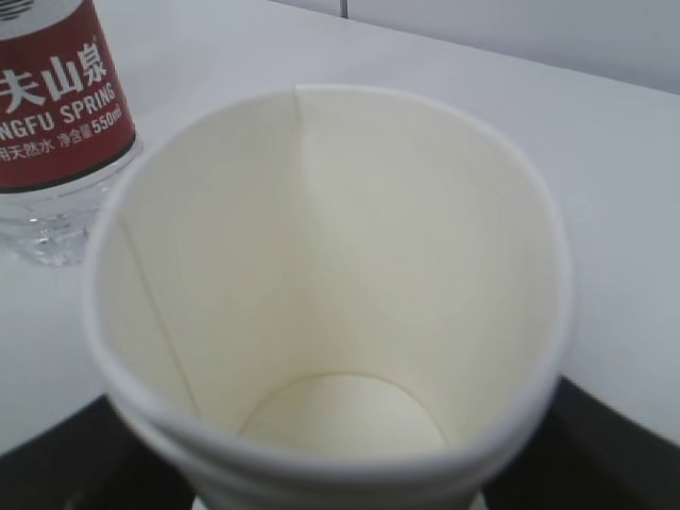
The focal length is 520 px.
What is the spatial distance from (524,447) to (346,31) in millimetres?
373

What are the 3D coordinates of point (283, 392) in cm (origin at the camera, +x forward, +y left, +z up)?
(13.5, 1.5, -4.1)

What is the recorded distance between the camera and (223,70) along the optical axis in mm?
355

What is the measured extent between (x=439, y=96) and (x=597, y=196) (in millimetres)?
117

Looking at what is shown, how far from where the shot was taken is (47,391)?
0.520ft

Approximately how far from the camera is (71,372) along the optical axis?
163 millimetres

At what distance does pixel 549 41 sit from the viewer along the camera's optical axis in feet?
1.091

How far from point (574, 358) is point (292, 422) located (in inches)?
3.29

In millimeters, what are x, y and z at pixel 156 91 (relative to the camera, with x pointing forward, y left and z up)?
(335, 119, 92)

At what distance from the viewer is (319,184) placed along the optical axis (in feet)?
0.331

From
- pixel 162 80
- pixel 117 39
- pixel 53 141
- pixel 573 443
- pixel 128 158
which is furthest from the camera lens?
pixel 117 39

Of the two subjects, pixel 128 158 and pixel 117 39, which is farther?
pixel 117 39

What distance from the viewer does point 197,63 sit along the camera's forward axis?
36.9 cm

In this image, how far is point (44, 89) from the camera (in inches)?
6.49

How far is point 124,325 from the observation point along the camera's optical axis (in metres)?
0.071

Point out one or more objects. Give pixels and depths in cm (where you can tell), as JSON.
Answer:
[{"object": "bottle", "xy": [58, 96], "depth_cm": 16.8}, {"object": "cup", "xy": [320, 267]}]

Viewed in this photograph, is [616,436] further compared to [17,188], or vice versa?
[17,188]

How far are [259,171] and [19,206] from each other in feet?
0.435
